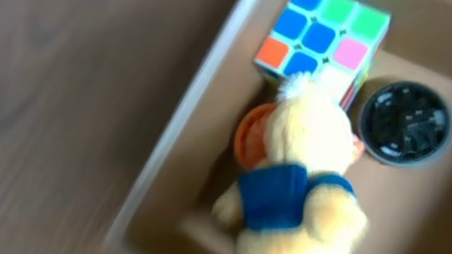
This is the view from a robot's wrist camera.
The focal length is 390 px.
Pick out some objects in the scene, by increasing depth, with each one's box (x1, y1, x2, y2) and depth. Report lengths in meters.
black round container: [359, 81, 451, 166], 0.227 m
orange round object: [233, 104, 276, 171], 0.246 m

